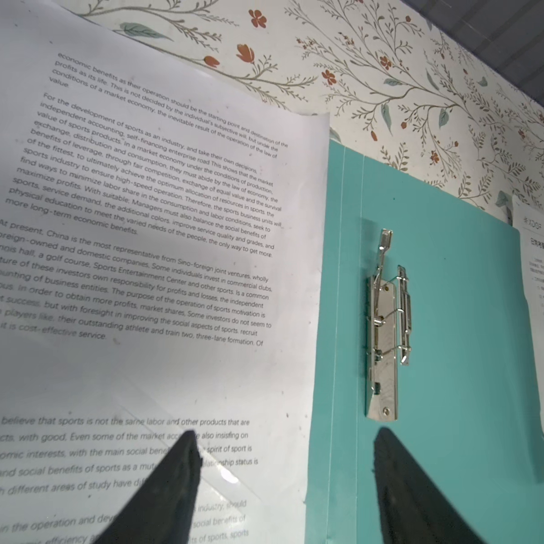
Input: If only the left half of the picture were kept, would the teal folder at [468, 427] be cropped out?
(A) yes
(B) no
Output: (A)
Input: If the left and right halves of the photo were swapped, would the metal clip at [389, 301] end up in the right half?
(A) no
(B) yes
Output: (A)
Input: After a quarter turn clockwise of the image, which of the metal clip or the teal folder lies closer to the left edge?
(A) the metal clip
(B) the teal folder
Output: (B)
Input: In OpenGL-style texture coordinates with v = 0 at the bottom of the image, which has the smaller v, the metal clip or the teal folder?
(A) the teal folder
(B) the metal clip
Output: (A)
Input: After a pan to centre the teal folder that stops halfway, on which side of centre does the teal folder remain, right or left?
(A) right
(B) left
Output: (A)
